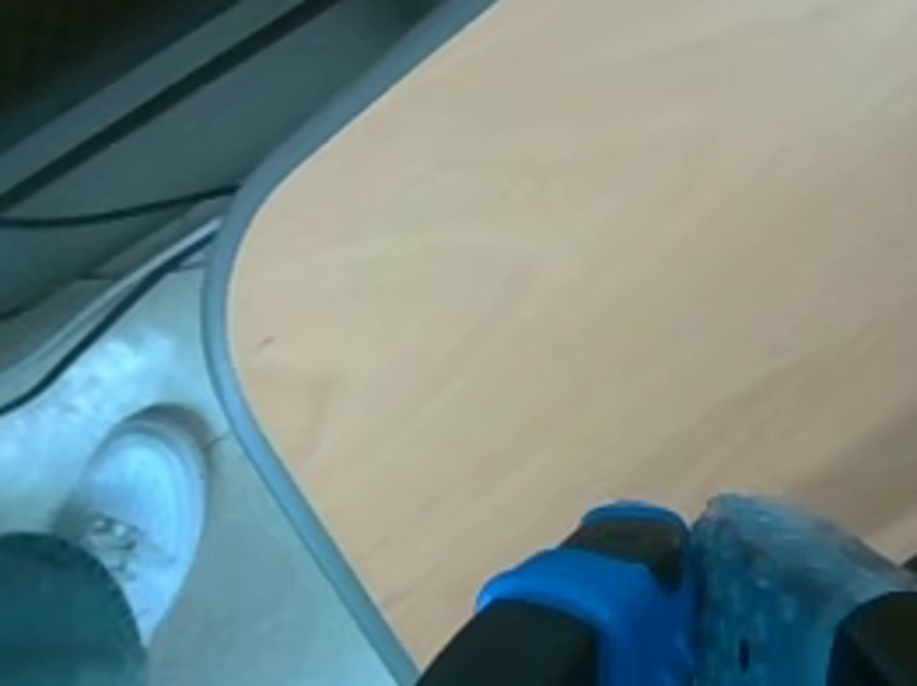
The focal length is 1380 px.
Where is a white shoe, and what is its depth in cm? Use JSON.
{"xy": [138, 498], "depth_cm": 107.9}
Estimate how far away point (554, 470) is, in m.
0.360
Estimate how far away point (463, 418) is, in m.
0.357
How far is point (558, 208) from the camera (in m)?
0.343
